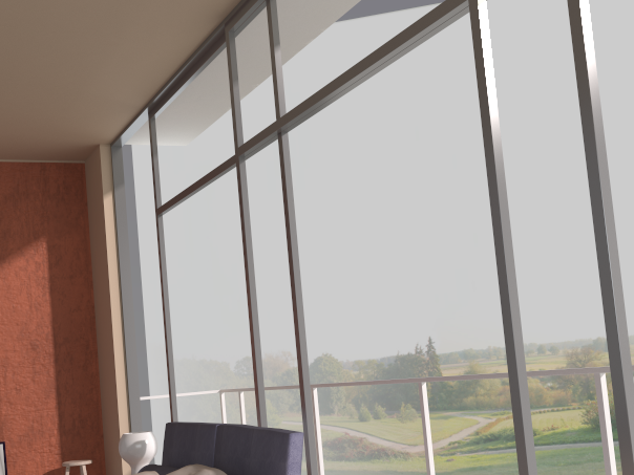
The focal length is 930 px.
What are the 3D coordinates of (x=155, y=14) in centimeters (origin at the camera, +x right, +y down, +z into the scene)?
(-87, -120, 509)

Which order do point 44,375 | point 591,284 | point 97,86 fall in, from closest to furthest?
point 97,86
point 44,375
point 591,284

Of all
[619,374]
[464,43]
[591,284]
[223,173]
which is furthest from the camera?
[464,43]

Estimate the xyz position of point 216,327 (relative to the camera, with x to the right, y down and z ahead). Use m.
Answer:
(-2.71, 2.44, 24.99)

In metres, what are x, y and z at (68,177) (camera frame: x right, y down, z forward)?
(-2.14, -0.51, 8.02)

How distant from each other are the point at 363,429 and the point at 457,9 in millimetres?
21226

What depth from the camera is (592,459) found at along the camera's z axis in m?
22.3

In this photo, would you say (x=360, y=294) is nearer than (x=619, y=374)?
No

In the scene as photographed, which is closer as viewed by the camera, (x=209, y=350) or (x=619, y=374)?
(x=619, y=374)

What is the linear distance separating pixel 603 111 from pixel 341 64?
679cm

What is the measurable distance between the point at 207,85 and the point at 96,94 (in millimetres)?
756

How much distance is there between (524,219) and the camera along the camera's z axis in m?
23.4

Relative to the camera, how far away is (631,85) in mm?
23214

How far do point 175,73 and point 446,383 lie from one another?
1845 centimetres

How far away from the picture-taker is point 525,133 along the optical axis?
23.7 m

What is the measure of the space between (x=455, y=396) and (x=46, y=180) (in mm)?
17002

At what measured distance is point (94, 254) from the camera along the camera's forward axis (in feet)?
25.8

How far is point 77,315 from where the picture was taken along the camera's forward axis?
25.7 feet

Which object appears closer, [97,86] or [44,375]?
[97,86]

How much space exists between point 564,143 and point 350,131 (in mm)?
5449

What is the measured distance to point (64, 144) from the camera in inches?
295

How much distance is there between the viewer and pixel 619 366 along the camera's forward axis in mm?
2643

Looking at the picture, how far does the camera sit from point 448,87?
24.3 m
